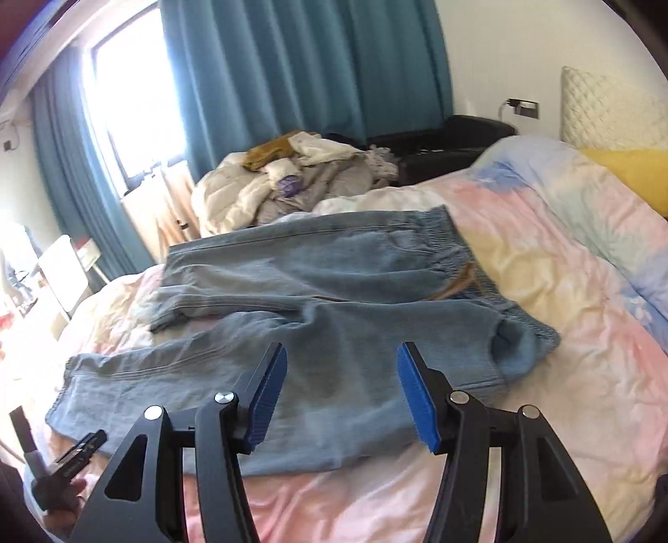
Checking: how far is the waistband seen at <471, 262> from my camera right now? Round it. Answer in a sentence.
Relative to the camera, the waistband seen at <471, 262> sits at a depth of 0.37 meters.
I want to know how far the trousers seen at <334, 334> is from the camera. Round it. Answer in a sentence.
The z-distance from the camera to the trousers seen at <334, 334> is 0.32 meters.
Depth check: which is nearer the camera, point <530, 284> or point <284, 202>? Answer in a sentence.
Of the two, point <530, 284> and point <284, 202>, the one nearest the camera is point <530, 284>.
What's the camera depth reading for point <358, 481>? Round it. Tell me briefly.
The camera is separated from point <358, 481> by 0.20 meters.
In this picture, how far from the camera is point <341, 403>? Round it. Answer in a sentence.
From where the picture was taken, point <341, 403> is about 0.27 meters away.
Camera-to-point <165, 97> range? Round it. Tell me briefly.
The depth at point <165, 97> is 1.04 meters.
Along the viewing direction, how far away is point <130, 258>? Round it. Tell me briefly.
The z-distance from the camera to point <130, 258> is 1.40 meters.
